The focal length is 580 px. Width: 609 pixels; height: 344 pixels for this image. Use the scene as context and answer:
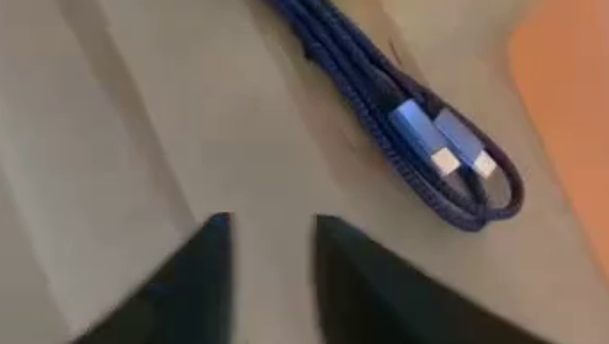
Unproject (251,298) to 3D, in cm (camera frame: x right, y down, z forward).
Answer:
(-1.7, 3.9, 17.9)

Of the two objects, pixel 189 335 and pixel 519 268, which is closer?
pixel 189 335

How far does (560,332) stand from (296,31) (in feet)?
0.42

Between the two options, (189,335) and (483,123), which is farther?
(483,123)

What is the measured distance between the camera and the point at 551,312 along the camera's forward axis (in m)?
0.20

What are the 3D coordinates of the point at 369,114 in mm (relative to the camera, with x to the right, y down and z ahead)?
(20, -18, 188)

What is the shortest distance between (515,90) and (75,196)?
0.15m

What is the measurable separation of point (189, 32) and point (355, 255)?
0.412ft

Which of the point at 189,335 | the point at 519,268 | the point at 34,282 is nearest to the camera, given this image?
the point at 189,335

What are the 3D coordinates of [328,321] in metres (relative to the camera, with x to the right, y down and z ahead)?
(0.004, 0.025, 0.098)

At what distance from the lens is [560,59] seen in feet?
0.70

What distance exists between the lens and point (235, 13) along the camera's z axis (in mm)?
194

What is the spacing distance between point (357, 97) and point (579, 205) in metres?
0.08

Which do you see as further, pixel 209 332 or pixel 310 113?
pixel 310 113

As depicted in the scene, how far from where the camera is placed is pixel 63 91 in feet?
0.59

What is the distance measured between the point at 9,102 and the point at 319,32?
0.10m

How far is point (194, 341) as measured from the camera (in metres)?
0.06

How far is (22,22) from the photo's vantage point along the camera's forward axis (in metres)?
0.18

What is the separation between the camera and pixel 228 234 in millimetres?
98

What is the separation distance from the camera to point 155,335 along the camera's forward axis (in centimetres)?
6.2

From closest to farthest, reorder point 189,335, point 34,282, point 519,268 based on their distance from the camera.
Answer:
1. point 189,335
2. point 34,282
3. point 519,268

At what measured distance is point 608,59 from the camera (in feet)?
0.72

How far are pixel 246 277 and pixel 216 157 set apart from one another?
39mm
